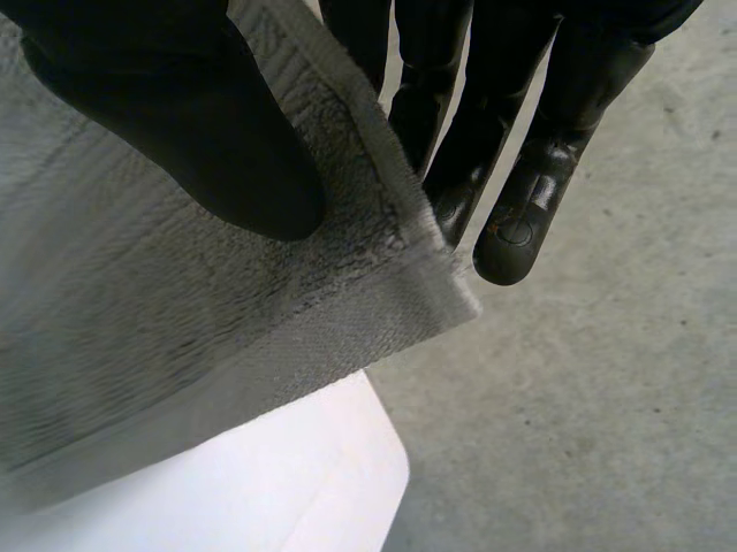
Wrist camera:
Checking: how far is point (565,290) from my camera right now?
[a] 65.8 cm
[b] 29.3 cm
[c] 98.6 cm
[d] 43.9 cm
a
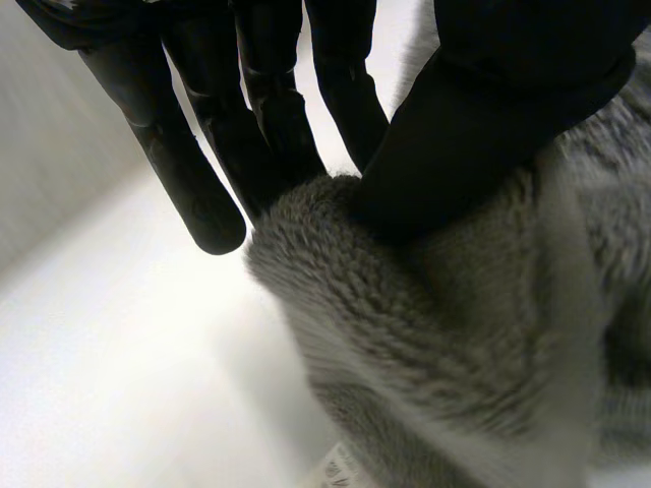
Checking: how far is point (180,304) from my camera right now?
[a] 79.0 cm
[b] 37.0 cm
b
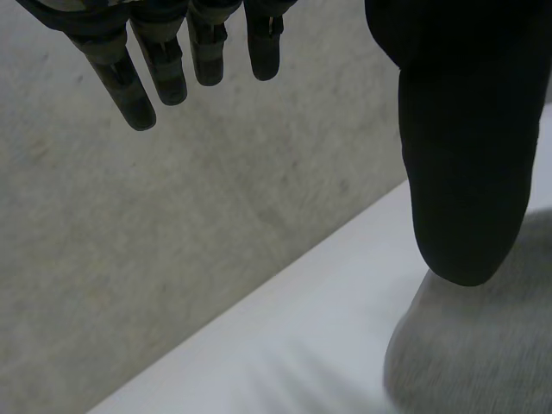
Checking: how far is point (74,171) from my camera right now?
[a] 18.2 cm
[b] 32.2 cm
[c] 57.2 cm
c
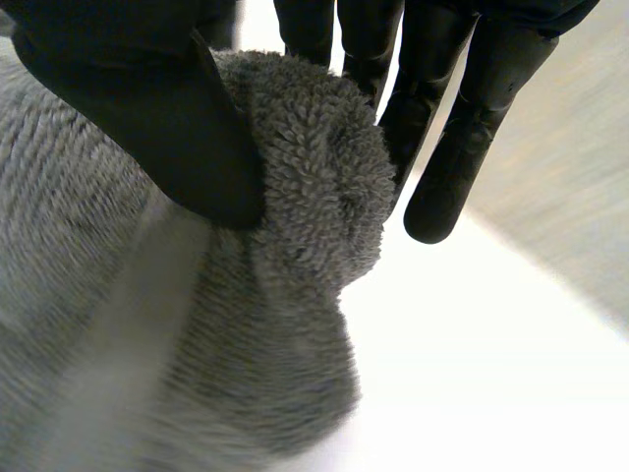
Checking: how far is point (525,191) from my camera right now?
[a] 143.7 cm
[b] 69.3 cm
b
